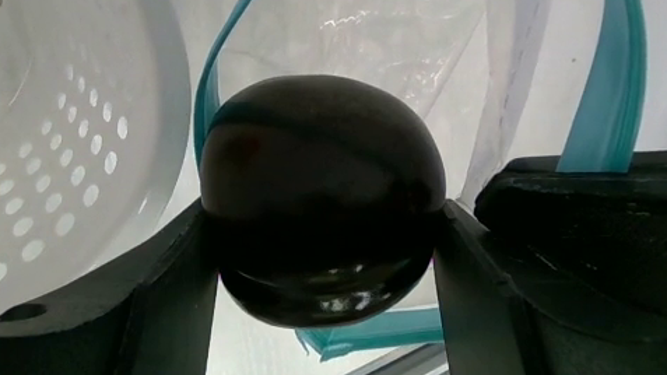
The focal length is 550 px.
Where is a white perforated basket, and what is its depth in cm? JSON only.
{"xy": [39, 94], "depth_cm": 20.8}
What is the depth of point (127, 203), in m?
0.15
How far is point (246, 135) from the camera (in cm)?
12.0
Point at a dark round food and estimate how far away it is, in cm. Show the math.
Position in the image: (323, 178)
Edges: (322, 76), (322, 325)
Apparent span = 325 - 76 = 249 px
Real span: about 5.7 cm
Depth = focal length * real span / apparent span = 550 * 5.7 / 249 = 12.6 cm
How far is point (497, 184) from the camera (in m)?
0.11
